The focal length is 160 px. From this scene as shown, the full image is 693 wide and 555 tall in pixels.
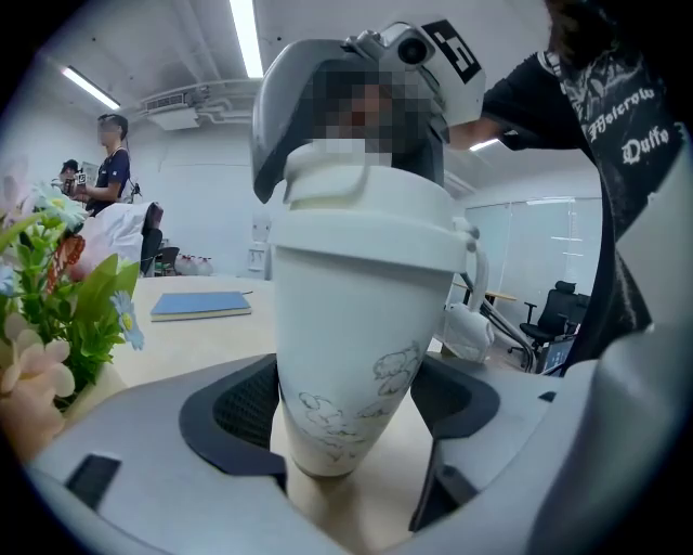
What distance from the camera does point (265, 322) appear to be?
1.066ft

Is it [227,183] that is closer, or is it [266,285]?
[266,285]

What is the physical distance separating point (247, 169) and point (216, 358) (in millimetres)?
3262

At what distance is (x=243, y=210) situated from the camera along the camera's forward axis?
2.38 meters

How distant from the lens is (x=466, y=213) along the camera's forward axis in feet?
11.19

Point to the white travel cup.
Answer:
(348, 348)

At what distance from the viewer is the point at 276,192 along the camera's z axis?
249.2cm

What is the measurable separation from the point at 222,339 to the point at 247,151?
343.3 cm

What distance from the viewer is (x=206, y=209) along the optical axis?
219.8 centimetres

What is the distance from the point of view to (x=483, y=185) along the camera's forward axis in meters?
2.75

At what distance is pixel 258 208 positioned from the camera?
2.45m

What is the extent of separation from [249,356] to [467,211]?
481.6 centimetres

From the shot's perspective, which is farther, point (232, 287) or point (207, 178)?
point (207, 178)

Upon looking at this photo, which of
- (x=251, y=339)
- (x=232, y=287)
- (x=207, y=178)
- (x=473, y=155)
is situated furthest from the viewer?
(x=473, y=155)

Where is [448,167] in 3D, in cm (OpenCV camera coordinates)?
(220.9, -236.4, 281.4)

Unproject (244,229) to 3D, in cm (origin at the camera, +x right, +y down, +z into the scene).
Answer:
(-171.8, -79.8, 243.5)

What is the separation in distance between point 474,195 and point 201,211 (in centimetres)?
556.1

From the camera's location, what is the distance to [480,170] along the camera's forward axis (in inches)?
105.14
